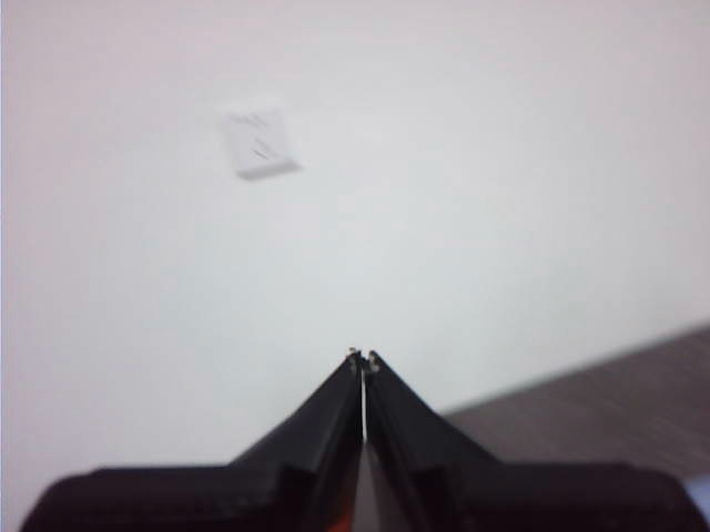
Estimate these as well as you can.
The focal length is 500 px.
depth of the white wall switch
71.9 centimeters
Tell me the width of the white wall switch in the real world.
8.4 centimeters
